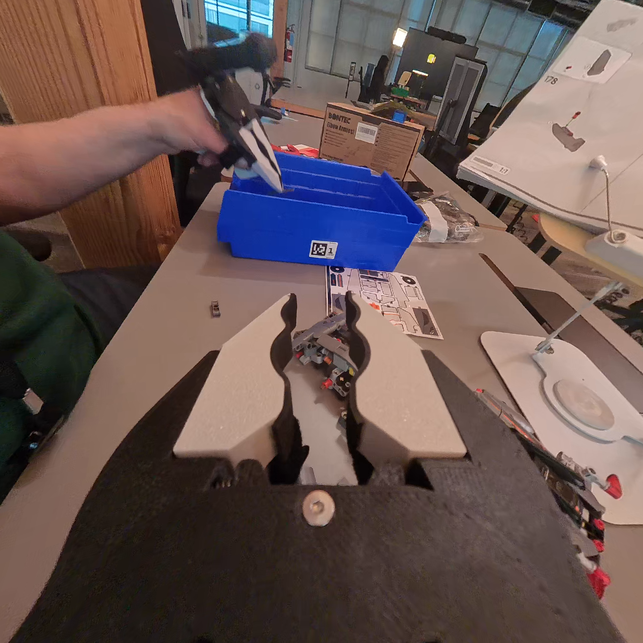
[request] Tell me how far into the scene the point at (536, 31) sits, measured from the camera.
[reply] Approx. 4863 mm
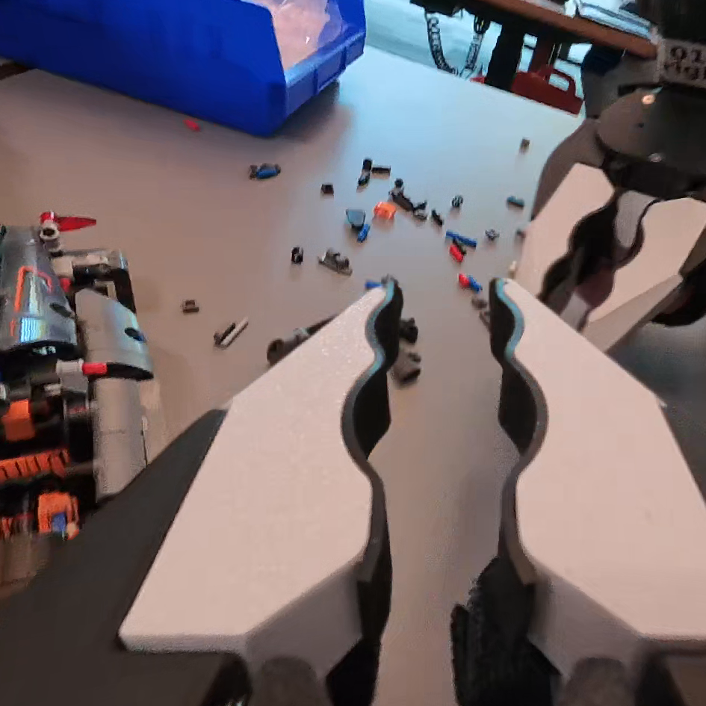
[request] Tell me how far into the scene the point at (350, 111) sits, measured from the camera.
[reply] Approx. 585 mm
